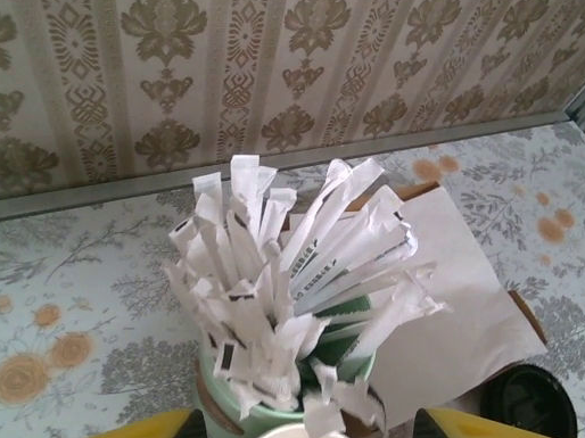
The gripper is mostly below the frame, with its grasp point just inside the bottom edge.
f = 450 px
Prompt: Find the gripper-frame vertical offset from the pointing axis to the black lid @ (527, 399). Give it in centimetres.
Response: It's 22.9cm down in the gripper's frame.

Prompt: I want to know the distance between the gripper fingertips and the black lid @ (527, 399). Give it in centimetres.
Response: Something like 40.6cm.

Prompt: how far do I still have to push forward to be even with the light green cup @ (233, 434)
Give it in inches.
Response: About 5.8in along the axis.

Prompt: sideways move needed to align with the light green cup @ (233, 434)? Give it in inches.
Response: About 1.9in left.

